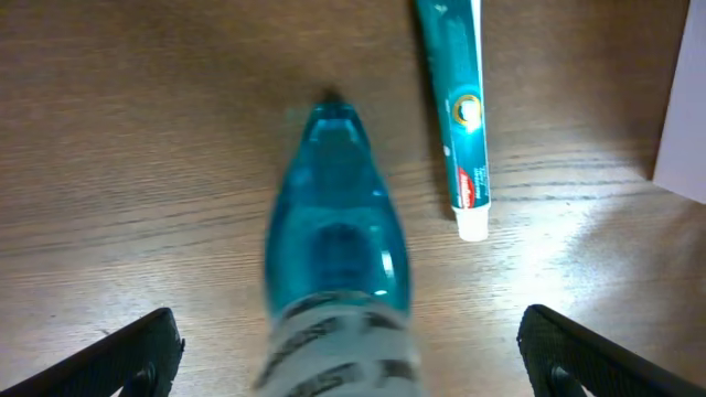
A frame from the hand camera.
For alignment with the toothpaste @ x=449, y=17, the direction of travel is right.
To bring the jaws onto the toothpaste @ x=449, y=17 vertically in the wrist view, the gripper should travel 7.6 centimetres up.
